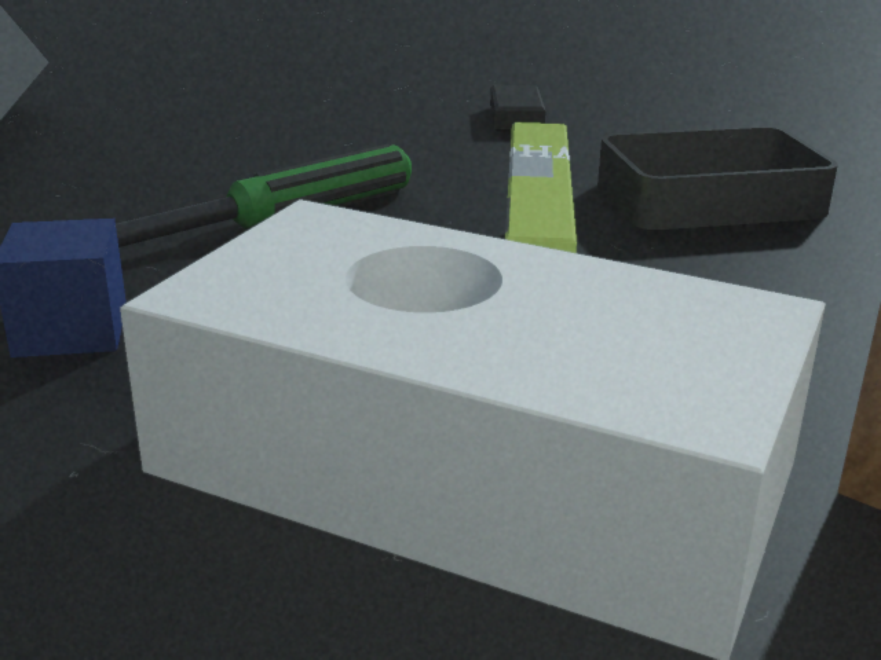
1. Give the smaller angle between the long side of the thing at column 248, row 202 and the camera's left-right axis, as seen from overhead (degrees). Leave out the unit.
39
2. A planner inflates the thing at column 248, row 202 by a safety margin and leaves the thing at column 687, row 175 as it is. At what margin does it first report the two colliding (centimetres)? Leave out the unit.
6
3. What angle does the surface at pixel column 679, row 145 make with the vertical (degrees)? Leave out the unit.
0
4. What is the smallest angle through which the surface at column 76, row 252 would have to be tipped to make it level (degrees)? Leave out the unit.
1
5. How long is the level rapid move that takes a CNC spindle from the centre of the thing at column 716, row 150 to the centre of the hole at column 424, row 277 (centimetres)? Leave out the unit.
17
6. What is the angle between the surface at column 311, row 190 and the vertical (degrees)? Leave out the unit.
24
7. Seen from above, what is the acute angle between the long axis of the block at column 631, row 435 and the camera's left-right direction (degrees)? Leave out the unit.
25
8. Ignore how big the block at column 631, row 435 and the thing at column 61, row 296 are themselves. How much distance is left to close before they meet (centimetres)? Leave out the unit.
4
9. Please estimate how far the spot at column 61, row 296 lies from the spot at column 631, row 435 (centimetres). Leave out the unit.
14
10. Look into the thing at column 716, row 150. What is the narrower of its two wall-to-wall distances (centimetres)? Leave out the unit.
4
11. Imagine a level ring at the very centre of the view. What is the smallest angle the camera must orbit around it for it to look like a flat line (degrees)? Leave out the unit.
28
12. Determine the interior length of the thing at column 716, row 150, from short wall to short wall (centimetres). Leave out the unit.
6
